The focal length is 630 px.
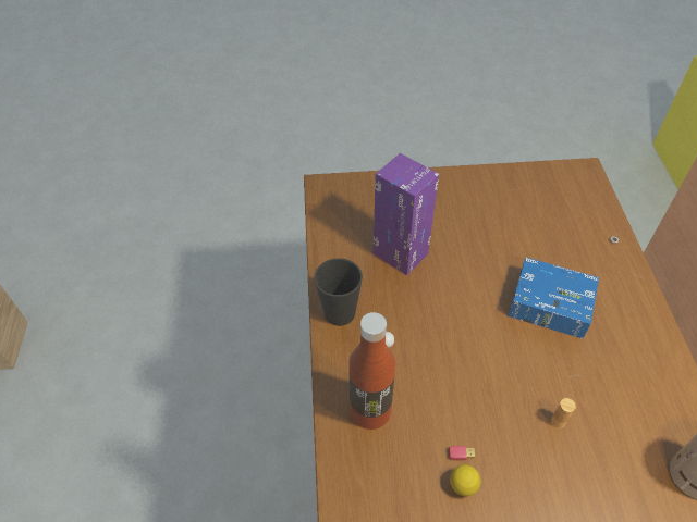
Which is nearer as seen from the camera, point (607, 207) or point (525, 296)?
point (525, 296)

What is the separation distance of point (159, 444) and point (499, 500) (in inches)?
44.02

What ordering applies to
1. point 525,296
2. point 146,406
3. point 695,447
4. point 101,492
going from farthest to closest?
point 146,406 > point 101,492 > point 525,296 > point 695,447

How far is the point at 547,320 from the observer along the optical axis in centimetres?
97.8

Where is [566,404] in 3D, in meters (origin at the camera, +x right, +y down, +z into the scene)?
(0.298, 0.195, 0.854)

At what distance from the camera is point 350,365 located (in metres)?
0.798

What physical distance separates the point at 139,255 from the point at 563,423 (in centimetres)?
158.8

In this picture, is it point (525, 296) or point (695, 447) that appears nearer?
point (695, 447)

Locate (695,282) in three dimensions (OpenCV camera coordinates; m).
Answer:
(0.727, 0.044, 1.310)

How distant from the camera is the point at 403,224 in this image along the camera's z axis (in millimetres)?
976

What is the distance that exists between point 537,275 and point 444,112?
165.7 centimetres

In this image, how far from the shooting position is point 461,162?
7.711 feet

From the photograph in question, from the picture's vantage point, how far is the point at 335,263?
38.15 inches

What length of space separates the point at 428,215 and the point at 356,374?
32.2cm

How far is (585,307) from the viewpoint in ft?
3.166

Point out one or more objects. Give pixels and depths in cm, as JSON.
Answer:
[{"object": "bottle", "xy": [371, 375], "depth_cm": 77.8}, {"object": "cup", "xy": [339, 283], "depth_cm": 100.0}, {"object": "box", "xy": [403, 212], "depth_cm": 95.7}]

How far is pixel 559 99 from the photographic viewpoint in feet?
8.465

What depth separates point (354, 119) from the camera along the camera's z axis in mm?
2517
